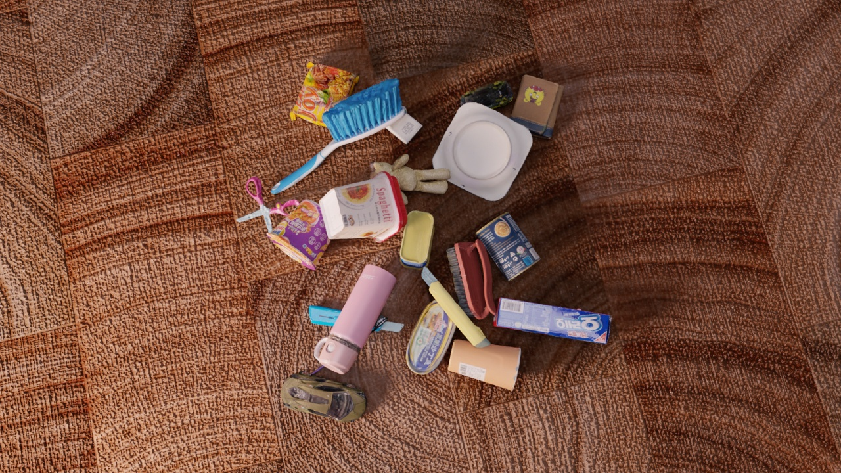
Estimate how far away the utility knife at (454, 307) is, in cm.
109.3
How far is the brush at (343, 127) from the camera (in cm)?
115.2
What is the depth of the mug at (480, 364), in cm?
110.3
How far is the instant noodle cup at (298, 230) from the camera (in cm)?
112.6
